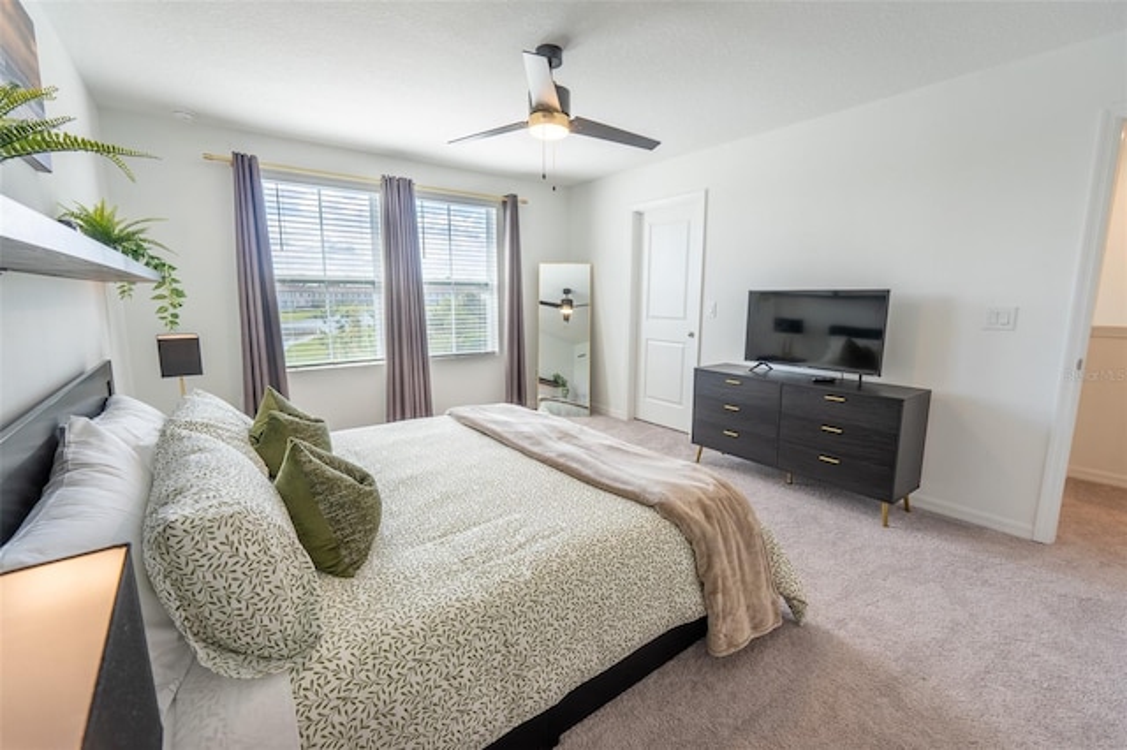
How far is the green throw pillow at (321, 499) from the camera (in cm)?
130.5
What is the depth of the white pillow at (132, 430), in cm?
167.3
